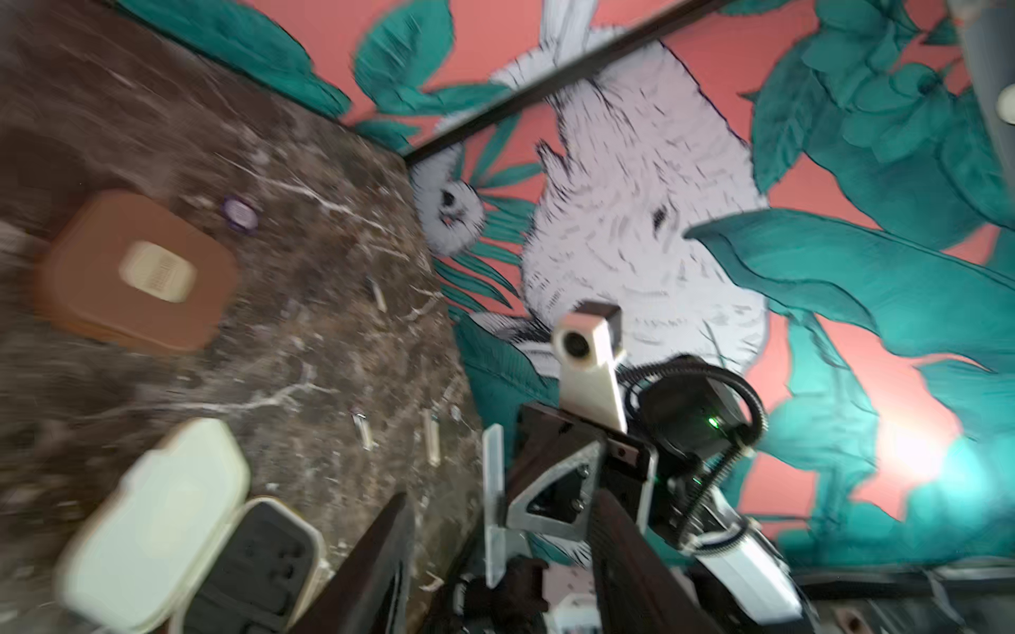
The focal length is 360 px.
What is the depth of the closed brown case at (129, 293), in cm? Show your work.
True size ≈ 11.0 cm
Opposite edges: (111, 341), (164, 208)
Size in pixels = √((164 - 111)² + (341 - 208)²) = 143 px
Distance = focal length · true size / size in pixels = 360 · 11.0 / 143 = 27.7 cm
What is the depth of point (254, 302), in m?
0.386
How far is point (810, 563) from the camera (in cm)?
68.4
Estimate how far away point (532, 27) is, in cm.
59.6
